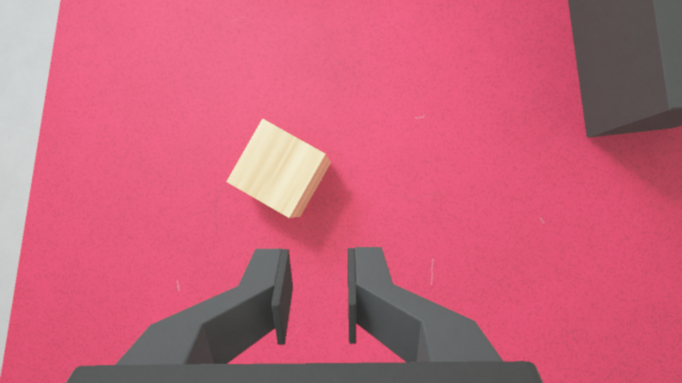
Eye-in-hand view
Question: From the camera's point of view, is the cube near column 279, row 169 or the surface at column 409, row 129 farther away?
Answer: the surface at column 409, row 129

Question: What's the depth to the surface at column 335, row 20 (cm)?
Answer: 27.6 centimeters

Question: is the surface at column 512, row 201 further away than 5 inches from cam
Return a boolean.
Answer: true

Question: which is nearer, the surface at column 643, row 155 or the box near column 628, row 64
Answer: the box near column 628, row 64

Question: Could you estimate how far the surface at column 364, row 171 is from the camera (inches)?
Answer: 10.6 inches

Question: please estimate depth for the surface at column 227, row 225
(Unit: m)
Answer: 0.273 meters

